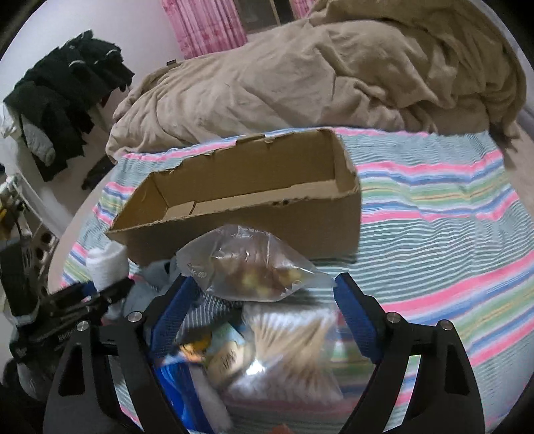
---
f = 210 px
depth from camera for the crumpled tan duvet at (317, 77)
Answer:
26.0 centimetres.
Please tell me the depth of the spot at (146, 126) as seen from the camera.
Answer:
46.0 centimetres.
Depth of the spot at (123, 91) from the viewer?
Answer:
118.3 centimetres.
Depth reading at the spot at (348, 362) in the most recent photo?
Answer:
11.5 centimetres.
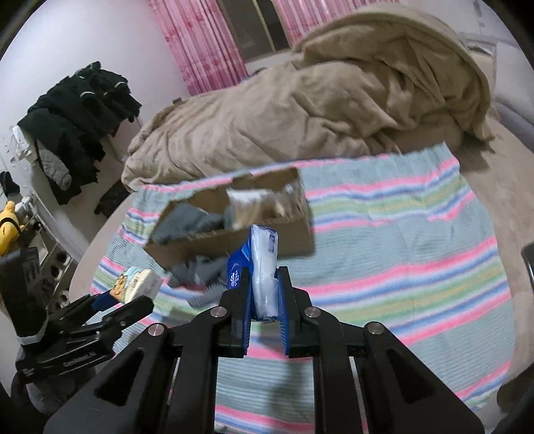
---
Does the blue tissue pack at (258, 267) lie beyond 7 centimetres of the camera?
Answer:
Yep.
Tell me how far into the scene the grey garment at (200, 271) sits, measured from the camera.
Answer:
24.9 centimetres.
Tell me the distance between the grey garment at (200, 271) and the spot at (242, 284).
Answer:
16.9 centimetres.
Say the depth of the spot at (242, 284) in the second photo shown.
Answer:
9.9 centimetres.
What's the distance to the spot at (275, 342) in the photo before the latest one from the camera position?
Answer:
11.4 centimetres.
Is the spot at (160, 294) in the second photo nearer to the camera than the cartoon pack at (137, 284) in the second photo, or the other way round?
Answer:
The cartoon pack at (137, 284) in the second photo.
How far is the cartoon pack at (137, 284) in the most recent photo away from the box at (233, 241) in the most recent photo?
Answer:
13.1 centimetres.
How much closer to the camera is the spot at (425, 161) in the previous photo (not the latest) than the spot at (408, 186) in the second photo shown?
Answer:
7.5 centimetres.
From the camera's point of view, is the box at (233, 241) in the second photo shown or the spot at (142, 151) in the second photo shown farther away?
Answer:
The spot at (142, 151) in the second photo shown.
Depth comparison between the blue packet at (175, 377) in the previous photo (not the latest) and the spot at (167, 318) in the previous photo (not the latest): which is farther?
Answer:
The blue packet at (175, 377) in the previous photo (not the latest).
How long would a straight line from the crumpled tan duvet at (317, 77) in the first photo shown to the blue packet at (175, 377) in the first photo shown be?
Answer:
39.1 centimetres.
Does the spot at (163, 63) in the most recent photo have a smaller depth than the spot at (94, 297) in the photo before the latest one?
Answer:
Nope.
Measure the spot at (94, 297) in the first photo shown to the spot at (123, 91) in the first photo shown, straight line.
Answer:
187.6 centimetres.
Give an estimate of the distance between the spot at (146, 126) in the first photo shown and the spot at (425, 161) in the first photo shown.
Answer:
62.6 centimetres.
